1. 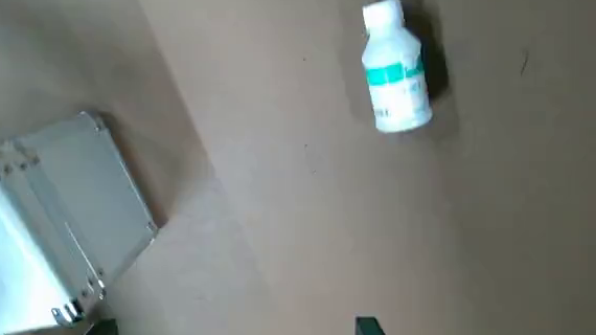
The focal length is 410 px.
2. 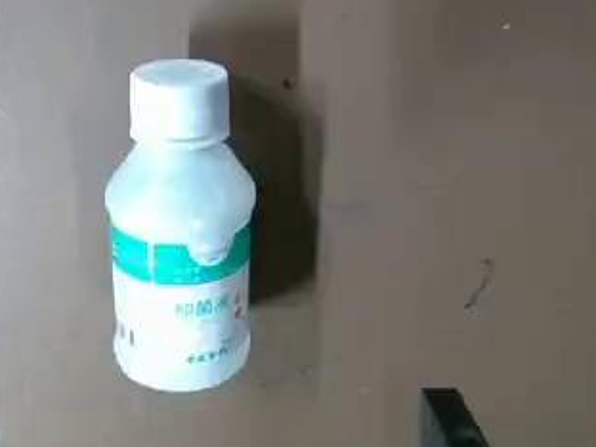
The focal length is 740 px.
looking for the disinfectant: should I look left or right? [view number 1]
Right
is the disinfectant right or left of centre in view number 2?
Left
